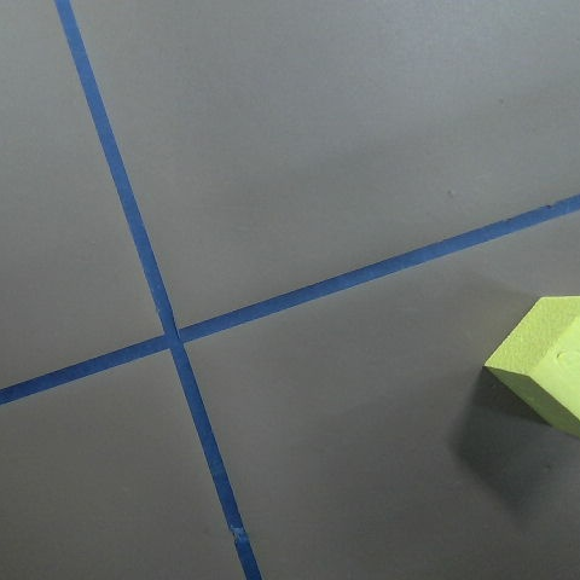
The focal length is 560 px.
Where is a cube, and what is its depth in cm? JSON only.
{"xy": [557, 361], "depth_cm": 31.1}
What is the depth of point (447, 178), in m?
0.37
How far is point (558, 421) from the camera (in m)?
0.34
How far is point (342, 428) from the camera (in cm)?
36.9
